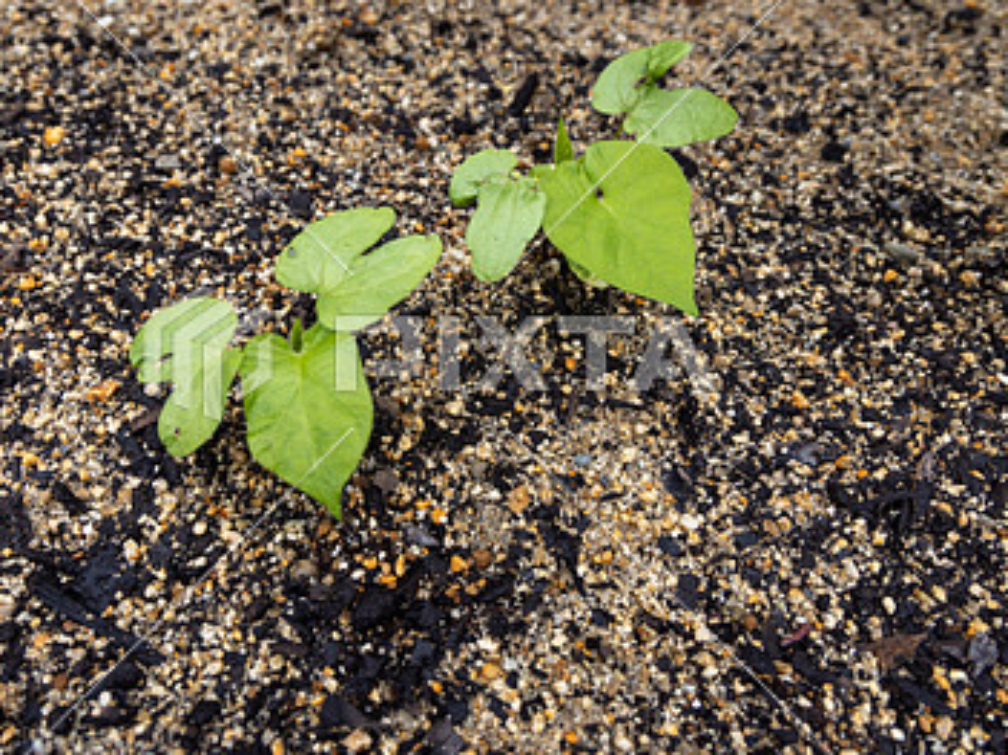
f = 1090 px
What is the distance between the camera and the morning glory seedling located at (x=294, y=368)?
Around 247 millimeters.
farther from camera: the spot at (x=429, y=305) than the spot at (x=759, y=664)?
yes
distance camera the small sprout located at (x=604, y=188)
266 millimeters from the camera.
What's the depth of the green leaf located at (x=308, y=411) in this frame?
The camera is 240 millimeters from the green leaf located at (x=308, y=411).
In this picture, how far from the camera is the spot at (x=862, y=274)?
The spot at (x=862, y=274) sits about 326 millimeters away.
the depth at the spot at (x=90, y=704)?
The depth is 250 millimeters.
